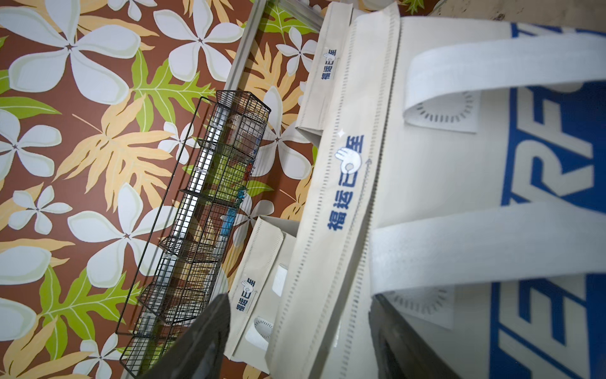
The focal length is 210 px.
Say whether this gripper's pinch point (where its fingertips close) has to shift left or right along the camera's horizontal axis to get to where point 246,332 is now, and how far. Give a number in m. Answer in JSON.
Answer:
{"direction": "left", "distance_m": 0.067}

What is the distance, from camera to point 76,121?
0.477m

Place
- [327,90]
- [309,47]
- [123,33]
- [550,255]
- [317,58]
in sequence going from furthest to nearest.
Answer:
1. [309,47]
2. [123,33]
3. [317,58]
4. [327,90]
5. [550,255]

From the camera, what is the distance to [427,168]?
9.5 centimetres

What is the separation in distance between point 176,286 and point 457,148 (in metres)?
0.637

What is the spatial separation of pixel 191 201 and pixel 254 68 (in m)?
0.396

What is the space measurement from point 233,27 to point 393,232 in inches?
28.15

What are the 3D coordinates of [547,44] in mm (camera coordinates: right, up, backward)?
(95, 51, -82)

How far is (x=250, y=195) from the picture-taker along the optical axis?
0.612 metres

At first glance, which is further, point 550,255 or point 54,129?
point 54,129

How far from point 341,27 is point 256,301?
0.343 meters

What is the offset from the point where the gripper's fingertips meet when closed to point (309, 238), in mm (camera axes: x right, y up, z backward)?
(4, 25, -14)

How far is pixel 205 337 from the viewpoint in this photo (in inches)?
2.88

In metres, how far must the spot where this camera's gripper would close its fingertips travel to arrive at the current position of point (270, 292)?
0.164

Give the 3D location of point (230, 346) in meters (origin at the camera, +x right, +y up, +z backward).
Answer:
(-0.088, -0.190, -0.269)

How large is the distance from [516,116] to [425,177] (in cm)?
4.4

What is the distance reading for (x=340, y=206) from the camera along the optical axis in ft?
0.344

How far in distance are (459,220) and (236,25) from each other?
2.389 feet

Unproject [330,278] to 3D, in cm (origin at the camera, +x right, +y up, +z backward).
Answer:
(1.3, -3.9, -9.6)

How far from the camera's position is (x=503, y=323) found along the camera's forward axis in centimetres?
8.0

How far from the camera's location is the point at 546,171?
84 millimetres

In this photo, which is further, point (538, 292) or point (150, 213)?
point (150, 213)

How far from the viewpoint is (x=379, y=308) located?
0.084 meters

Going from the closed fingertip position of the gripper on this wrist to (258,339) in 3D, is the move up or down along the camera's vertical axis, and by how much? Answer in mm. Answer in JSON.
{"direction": "down", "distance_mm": 115}

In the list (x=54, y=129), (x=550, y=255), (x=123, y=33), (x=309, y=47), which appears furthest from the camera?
(x=309, y=47)

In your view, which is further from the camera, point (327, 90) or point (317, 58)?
point (317, 58)

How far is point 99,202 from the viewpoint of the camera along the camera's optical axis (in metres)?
0.489
